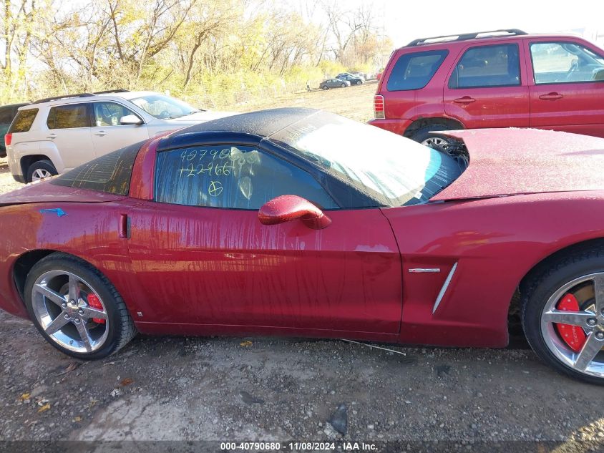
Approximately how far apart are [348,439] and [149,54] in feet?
85.6

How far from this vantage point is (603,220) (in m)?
1.86

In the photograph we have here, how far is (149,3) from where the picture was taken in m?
22.4

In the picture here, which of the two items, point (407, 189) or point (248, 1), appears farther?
point (248, 1)

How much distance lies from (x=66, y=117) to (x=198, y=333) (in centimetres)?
678

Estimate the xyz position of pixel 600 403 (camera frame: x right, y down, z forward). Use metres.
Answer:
(1.38, 0.82, 2.00)

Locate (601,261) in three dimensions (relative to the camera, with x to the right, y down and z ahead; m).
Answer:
(1.31, 0.15, 1.88)

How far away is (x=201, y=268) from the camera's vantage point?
2366 mm

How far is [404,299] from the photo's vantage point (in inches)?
84.5

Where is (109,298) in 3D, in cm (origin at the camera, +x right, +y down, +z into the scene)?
(-117, 44, 262)

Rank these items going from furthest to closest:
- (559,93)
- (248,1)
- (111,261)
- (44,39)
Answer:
(248,1)
(44,39)
(559,93)
(111,261)

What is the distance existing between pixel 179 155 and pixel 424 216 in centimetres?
145

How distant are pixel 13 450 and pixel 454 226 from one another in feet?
7.96

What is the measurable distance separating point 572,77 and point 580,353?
4.18 metres

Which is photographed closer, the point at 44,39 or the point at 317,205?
the point at 317,205

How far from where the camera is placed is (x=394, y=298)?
2.15 metres

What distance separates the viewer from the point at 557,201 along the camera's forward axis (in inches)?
77.0

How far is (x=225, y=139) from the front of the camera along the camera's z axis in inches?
98.0

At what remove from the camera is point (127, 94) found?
7659 mm

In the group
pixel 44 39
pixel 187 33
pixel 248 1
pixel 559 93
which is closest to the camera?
pixel 559 93

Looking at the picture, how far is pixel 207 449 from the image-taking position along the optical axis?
6.64 feet

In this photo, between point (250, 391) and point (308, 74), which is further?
point (308, 74)

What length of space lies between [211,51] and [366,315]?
31.5 meters
